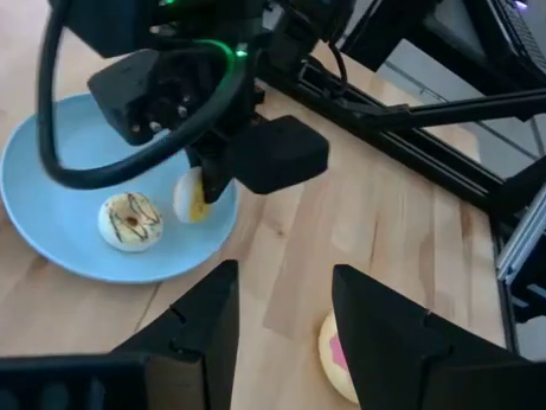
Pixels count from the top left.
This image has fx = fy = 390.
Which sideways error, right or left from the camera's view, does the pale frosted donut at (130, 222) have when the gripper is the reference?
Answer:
Left
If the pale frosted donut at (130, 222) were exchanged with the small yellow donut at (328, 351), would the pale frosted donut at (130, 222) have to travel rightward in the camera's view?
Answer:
Yes
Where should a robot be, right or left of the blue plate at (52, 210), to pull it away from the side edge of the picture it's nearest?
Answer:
Right
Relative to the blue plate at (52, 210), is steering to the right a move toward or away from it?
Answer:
Away from
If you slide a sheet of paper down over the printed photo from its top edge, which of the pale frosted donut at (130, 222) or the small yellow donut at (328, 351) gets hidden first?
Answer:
The pale frosted donut
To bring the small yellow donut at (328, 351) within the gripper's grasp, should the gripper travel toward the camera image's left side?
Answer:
No
